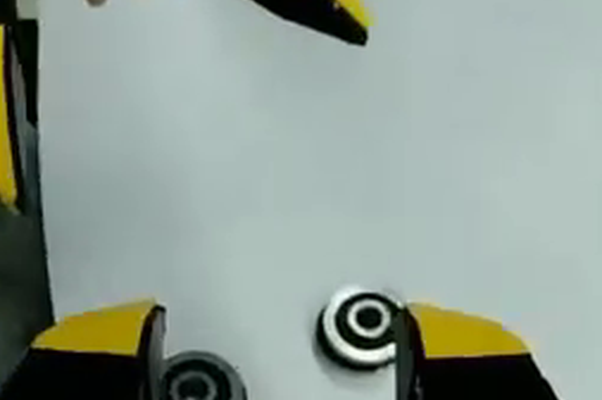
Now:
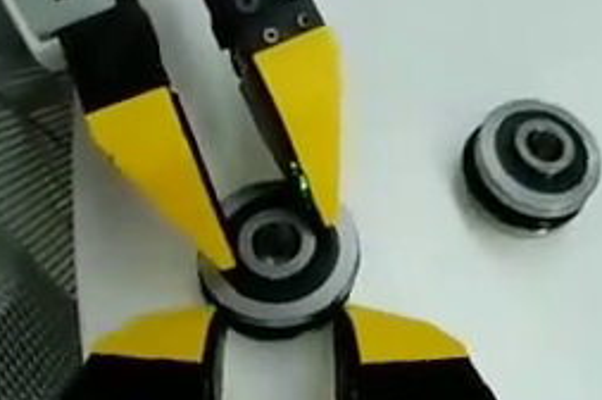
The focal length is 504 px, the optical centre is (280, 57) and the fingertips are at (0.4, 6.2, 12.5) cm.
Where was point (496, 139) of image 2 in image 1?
[336, 316]
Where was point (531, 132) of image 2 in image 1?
[360, 309]
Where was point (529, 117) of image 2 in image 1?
[359, 299]
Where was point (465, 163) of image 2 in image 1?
[318, 330]
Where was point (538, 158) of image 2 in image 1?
[364, 327]
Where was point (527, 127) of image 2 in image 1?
[357, 306]
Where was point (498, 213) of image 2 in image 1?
[343, 362]
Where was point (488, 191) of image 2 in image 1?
[334, 350]
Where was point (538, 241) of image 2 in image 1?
[374, 377]
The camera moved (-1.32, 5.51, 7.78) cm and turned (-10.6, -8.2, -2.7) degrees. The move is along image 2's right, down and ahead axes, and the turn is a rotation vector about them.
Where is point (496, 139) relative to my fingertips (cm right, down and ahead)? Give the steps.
Match in image 1: (336, 316)
Lens distortion: too large to triangulate
Depth by eye ~ 14.0 cm
Right of the camera ~ 6.5 cm
Down from the camera ~ 2.5 cm
From the fingertips = (right, down, depth) - fingertips = (6.5, 2.5, 14.0) - (0.4, 6.2, 12.5) = (6.1, -3.7, 1.5) cm
Between the fingers? no
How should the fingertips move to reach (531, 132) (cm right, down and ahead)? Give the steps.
Match in image 1: (360, 309)
Lens distortion: too large to triangulate
Depth by eye ~ 13.9 cm
Right of the camera ~ 7.7 cm
Down from the camera ~ 2.3 cm
From the fingertips = (right, down, depth) - fingertips = (7.7, 2.3, 13.9) - (0.4, 6.2, 12.5) = (7.3, -3.9, 1.4) cm
Between the fingers? no
